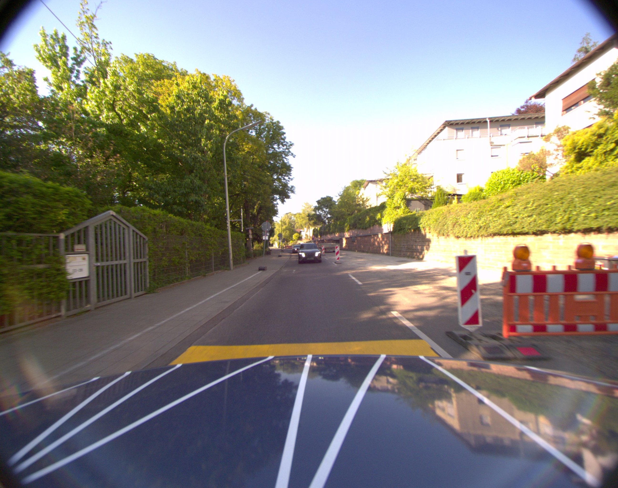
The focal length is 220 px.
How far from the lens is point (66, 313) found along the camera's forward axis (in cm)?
450

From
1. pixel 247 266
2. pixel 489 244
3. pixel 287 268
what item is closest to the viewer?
pixel 489 244

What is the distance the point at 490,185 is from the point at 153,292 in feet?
83.9

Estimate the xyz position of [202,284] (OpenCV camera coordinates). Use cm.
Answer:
(-438, 156, 885)

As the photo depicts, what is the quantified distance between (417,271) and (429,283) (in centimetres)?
322

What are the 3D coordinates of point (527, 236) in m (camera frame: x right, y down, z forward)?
(7.94, -0.38, 7.93)

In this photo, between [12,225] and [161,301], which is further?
[161,301]

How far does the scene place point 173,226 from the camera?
8320 mm

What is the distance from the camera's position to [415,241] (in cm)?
1643

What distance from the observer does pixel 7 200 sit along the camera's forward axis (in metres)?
3.70

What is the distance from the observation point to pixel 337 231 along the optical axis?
45741 millimetres

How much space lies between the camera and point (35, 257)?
3.93 metres

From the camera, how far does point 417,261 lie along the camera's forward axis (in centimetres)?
1562

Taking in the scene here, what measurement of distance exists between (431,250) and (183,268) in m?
14.2

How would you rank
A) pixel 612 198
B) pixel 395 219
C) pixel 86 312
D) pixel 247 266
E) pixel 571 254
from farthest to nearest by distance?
pixel 395 219 > pixel 247 266 > pixel 571 254 > pixel 612 198 > pixel 86 312

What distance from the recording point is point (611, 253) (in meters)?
5.74

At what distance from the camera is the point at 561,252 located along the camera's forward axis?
271 inches

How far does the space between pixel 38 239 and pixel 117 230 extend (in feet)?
5.23

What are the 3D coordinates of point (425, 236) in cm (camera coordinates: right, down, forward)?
(799, -71, 1502)

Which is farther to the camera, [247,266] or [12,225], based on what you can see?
[247,266]

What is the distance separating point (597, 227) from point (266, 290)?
978 cm

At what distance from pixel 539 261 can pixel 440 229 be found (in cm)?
547
